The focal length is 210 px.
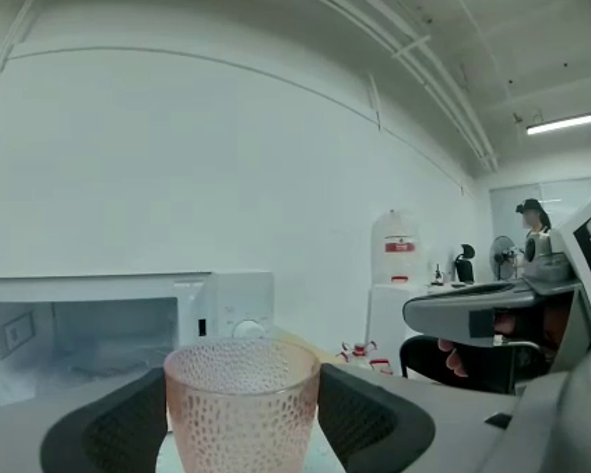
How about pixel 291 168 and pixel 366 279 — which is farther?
pixel 366 279

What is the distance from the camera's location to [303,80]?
134.6cm

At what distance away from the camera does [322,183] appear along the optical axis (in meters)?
1.288

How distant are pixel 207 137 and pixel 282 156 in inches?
16.22

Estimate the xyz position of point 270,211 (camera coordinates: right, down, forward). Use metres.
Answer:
(-0.122, -0.127, 1.054)

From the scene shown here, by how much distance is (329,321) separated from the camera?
47.83 inches

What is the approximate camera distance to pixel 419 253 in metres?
1.389

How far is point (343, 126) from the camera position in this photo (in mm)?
1498

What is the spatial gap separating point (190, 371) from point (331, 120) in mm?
1638

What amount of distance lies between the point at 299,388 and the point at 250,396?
0.018m

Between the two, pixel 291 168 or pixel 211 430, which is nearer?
pixel 211 430

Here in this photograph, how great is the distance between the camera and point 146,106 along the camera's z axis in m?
0.739

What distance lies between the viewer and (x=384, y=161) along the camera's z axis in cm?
177.1

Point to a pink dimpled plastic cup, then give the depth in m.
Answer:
(241,429), 0.054 m

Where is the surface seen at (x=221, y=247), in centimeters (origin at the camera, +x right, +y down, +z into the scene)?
(-32.1, 4.5, 88.4)

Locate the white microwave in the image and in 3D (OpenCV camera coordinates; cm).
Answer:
(91, 338), at (-45.6, 22.7, 30.0)

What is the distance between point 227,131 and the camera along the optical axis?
96.5 centimetres

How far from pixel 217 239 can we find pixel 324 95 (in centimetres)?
129.9

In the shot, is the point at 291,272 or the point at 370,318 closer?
the point at 291,272
